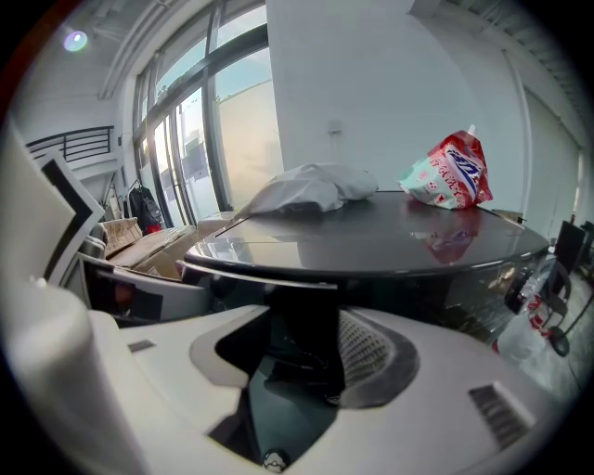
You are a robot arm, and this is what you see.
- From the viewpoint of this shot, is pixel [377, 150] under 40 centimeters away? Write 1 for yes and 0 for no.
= 0
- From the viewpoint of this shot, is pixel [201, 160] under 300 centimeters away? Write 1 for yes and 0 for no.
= 1
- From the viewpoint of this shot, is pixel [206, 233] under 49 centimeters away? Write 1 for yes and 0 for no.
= 0
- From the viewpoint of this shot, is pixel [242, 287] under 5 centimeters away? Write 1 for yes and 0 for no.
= 0
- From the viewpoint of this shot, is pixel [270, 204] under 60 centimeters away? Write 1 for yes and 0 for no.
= 1
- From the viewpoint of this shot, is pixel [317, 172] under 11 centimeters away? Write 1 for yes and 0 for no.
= 0
